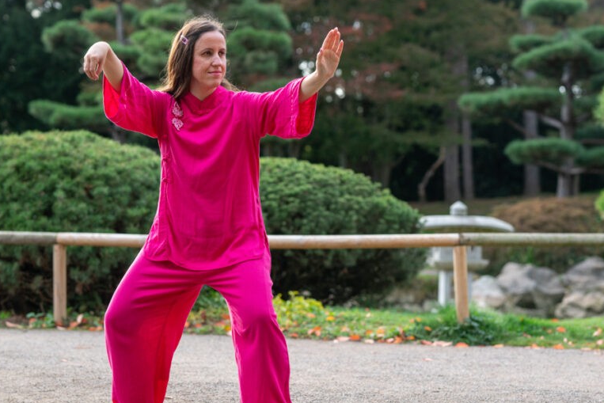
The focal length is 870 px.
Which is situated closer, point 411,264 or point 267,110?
point 267,110

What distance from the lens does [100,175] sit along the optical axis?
24.9ft

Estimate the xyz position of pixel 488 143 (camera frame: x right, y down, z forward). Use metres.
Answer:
(4.76, -1.48, 22.07)

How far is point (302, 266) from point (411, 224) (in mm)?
1335

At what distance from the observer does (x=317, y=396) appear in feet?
14.3

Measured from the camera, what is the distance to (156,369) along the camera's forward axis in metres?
3.49

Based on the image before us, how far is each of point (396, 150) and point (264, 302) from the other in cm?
1867

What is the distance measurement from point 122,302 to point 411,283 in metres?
8.37

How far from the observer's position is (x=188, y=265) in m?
3.36

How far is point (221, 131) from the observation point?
3.40 meters

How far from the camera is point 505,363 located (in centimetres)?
553

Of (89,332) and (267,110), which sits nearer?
(267,110)

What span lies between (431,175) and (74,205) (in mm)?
18444

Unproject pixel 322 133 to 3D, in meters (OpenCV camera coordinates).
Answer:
(0.48, -1.59, 20.33)

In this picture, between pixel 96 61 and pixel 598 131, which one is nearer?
pixel 96 61

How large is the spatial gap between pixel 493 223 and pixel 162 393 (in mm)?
8259

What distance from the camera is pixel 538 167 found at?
2424 cm

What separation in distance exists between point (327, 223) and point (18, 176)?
2.84 m

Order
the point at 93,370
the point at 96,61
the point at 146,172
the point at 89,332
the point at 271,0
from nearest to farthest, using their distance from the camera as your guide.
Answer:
the point at 96,61 < the point at 93,370 < the point at 89,332 < the point at 146,172 < the point at 271,0

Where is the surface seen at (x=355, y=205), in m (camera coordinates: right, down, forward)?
(0.53, 0.04, 8.60)

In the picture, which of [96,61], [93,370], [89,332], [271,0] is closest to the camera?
[96,61]

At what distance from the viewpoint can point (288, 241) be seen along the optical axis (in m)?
6.60

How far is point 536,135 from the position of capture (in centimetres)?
2214
